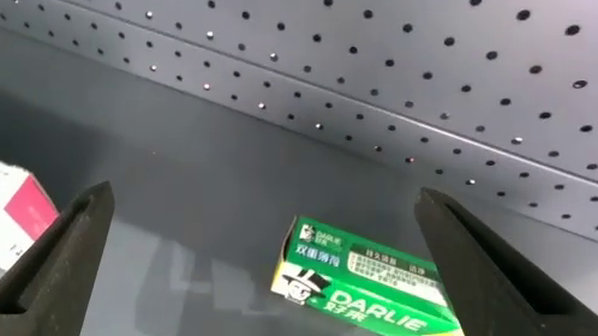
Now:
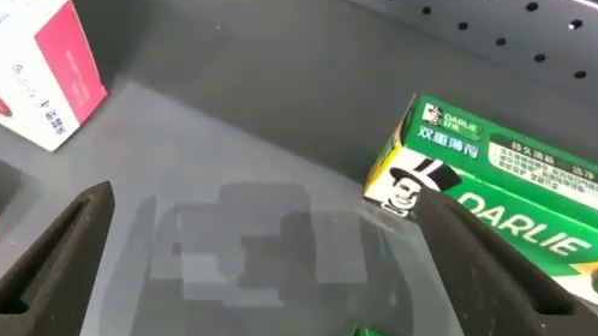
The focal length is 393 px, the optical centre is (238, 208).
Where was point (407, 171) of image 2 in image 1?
[293, 276]
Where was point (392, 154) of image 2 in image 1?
[280, 264]
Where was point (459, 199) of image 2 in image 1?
[332, 296]
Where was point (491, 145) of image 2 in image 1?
[350, 254]
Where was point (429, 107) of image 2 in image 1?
[305, 227]
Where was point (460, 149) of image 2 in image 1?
[326, 260]
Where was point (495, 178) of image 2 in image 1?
[352, 280]
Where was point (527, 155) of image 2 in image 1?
[377, 259]
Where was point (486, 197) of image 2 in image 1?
[351, 293]
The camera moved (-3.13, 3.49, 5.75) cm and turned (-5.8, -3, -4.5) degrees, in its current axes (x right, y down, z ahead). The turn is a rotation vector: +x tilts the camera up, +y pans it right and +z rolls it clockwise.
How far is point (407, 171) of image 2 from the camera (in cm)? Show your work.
Match in image 1: (293, 276)
Lens distortion: small
Corrected for the turn = (293, 276) rotated by (5.8, 3, 4.5) degrees = (309, 241)
Shift in x = 309 - 407 = -98 px
Pixels from centre = 309 - 238 = 71 px
Depth = (focal length * move right - pixels from centre * move ahead) / shift = (393 * (-3.13) - 71 * 5.75) / (-98) = (-1230.09 - 408.25) / (-98) = -1638.34 / (-98) = 16.7 cm
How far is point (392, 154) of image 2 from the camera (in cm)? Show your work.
Match in image 1: (280, 264)
Lens distortion: small
Corrected for the turn = (280, 264) rotated by (5.8, 3, 4.5) degrees = (297, 228)
Shift in x = 297 - 392 = -95 px
Pixels from centre = 297 - 238 = 59 px
Depth = (focal length * move right - pixels from centre * move ahead) / shift = (393 * (-3.13) - 59 * 5.75) / (-95) = (-1230.09 - 339.25) / (-95) = -1569.34 / (-95) = 16.5 cm
